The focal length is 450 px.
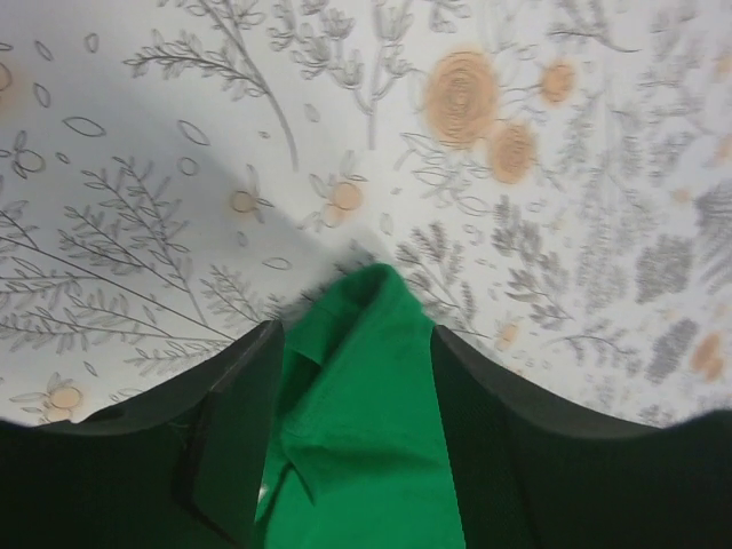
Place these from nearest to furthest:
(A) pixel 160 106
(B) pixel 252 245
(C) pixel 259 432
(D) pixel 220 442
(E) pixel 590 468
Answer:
(E) pixel 590 468, (D) pixel 220 442, (C) pixel 259 432, (A) pixel 160 106, (B) pixel 252 245

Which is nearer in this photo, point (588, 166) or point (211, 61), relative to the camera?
point (211, 61)

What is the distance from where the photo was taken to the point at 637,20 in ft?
0.714

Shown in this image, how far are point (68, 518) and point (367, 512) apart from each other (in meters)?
0.236

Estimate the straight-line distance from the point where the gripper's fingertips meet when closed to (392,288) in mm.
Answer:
46

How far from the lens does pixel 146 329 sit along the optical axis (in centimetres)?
16.8

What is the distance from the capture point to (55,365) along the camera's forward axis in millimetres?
158

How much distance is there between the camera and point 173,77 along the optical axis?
0.467 ft

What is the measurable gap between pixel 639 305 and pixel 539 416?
0.296 m

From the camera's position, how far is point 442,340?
0.128 metres

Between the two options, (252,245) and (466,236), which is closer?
(252,245)

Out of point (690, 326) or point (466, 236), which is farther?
point (690, 326)

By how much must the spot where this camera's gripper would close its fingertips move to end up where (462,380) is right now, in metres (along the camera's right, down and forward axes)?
(0.025, 0.005, -0.047)

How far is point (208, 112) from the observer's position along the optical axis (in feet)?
0.494

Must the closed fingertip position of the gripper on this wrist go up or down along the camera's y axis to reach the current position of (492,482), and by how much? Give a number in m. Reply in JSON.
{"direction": "down", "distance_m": 0.019}

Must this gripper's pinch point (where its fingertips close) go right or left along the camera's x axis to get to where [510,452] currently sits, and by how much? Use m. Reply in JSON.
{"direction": "right", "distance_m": 0.026}

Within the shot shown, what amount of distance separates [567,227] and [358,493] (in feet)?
0.606

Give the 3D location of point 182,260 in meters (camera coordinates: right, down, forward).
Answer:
(-0.064, -0.007, 0.165)

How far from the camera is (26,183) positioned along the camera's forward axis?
0.136 metres

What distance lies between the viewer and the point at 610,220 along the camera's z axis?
0.869 ft

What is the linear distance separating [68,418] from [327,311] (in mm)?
107

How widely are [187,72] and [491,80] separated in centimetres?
12.6

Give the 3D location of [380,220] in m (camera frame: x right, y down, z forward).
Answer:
(0.010, -0.025, 0.195)

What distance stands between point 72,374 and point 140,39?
0.385ft

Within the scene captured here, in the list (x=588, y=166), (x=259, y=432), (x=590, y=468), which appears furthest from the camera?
(x=588, y=166)

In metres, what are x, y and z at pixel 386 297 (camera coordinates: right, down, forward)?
(0.012, 0.008, 0.187)

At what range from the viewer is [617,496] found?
48 mm
